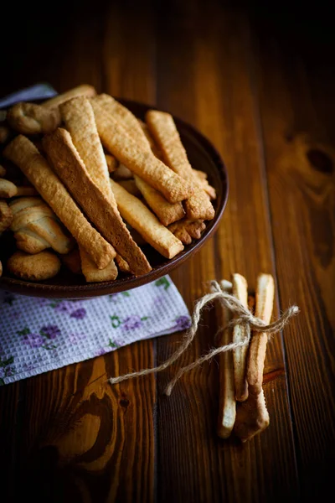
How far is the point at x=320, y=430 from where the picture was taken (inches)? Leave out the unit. 20.9
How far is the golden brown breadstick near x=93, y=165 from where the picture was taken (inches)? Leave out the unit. 21.2
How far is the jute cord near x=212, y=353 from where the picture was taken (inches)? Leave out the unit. 20.5
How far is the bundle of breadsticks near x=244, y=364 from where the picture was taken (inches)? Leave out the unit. 20.7
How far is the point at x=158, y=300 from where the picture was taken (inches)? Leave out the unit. 23.1
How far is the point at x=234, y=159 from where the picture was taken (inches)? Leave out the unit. 28.3
